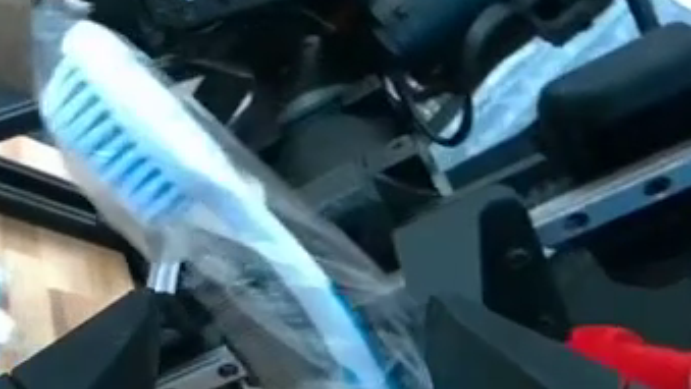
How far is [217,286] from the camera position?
0.10 meters

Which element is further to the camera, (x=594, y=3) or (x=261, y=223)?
(x=594, y=3)

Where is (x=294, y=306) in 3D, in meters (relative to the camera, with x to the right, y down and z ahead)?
(-0.008, 0.017, 0.100)

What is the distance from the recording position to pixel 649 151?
17.5 cm

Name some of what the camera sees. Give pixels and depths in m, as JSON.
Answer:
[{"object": "blue wrapped toothbrush", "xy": [227, 280], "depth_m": 0.099}]

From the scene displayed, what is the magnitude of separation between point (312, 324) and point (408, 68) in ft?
0.47

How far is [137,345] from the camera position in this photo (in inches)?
3.34

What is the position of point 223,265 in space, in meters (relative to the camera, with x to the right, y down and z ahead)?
(-0.018, 0.011, 0.098)

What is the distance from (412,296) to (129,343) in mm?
77

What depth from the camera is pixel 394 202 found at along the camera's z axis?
186 millimetres

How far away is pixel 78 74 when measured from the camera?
0.09 metres

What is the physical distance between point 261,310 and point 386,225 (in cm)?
8.3

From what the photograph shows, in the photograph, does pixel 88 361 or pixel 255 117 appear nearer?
pixel 88 361

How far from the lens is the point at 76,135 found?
9.1cm

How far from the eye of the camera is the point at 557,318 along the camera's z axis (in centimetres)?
17.5

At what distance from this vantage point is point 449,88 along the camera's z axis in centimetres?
23.5

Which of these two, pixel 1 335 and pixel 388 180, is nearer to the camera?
pixel 388 180

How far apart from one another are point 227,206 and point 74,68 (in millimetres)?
29
